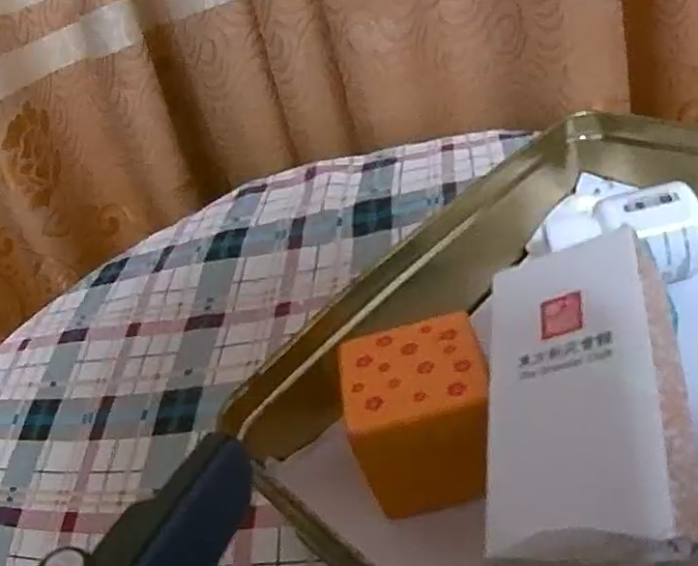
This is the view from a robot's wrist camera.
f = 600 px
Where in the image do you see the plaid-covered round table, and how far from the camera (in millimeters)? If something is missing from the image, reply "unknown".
column 58, row 431, 247 millimeters
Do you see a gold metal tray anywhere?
yes
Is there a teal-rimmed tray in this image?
no
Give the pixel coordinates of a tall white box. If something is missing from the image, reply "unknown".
column 580, row 411
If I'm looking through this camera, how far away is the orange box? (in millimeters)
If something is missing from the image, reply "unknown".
approx. 141 millimeters
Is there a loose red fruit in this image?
no
